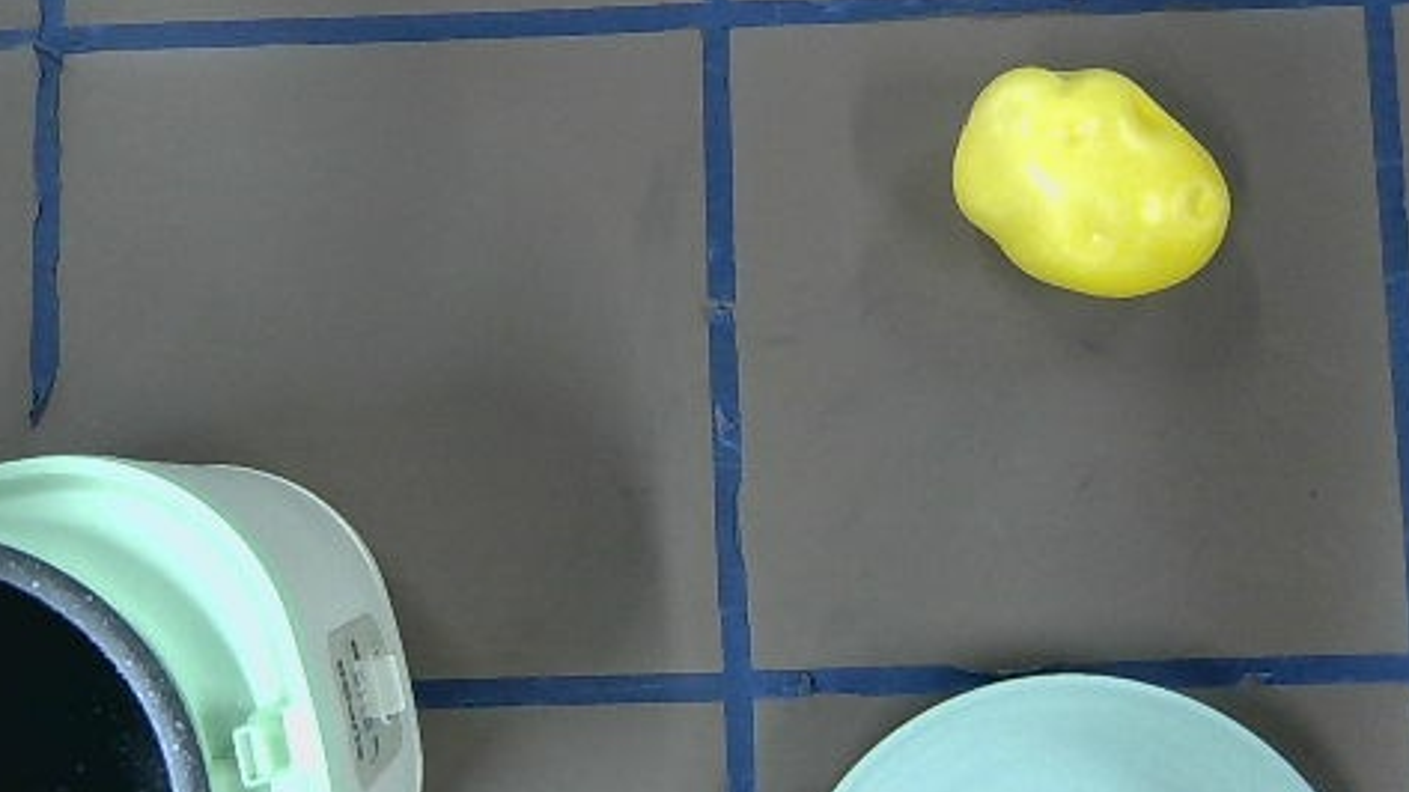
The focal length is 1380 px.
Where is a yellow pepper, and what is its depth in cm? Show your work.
Position in the image: (1100, 198)
Edge pixels: (988, 86), (1180, 277)
Size in the image = sqrt((1180 - 988)**2 + (277 - 86)**2) = 271 px
Real size ~ 9.0 cm
Distance = focal length * real size / size in the image = 1380 * 9.0 / 271 = 45.8 cm
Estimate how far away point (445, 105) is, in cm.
50.2
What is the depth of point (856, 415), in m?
0.490
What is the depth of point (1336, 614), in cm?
48.1
